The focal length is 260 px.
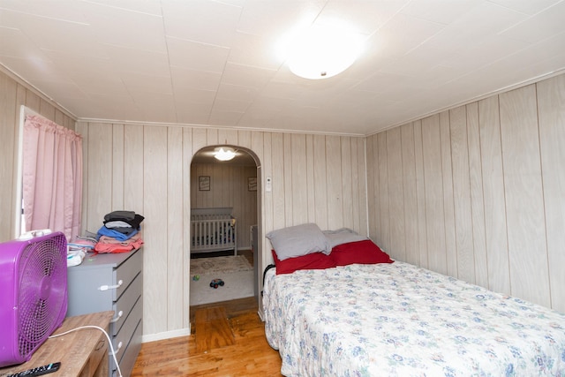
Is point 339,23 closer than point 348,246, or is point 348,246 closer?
point 339,23

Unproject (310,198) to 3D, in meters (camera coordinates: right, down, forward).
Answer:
(0.37, 0.13, 3.42)

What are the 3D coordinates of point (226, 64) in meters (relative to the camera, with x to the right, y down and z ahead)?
(-0.35, -0.78, 1.60)

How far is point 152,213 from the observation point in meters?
2.86

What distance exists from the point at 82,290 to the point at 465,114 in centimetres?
345

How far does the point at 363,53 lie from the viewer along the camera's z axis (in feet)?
4.88

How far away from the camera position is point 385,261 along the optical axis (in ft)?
9.88

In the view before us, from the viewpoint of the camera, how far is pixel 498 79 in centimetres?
188

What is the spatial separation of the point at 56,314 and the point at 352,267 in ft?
8.12

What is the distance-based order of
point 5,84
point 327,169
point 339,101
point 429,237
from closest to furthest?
point 5,84, point 339,101, point 429,237, point 327,169

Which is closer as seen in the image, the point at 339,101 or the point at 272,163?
the point at 339,101

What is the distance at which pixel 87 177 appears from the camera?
270 centimetres

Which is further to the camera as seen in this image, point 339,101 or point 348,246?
point 348,246

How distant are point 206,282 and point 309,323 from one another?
298 cm

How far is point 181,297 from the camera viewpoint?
2.92 metres

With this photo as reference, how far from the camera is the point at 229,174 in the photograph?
6.94 m

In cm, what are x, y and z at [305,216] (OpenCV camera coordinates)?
(30, 37, 338)

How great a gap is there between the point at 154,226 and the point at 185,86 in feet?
5.50

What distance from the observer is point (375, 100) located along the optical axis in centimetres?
229

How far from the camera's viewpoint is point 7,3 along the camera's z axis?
105cm

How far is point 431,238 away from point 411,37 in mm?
2173

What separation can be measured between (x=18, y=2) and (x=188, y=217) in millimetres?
2219

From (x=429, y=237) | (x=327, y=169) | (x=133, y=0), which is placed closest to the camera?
(x=133, y=0)
